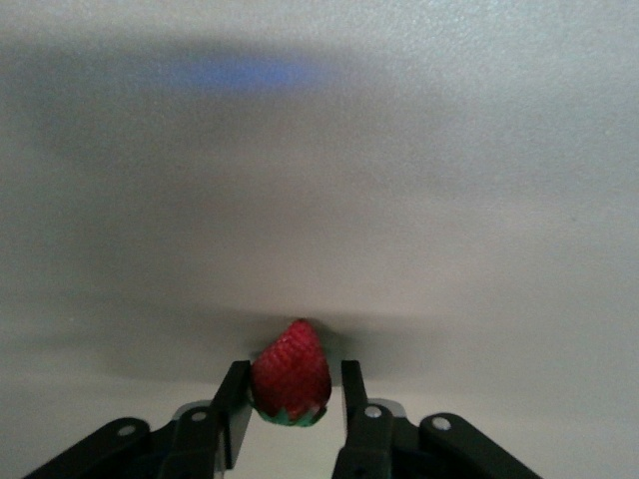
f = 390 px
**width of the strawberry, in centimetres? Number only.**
3

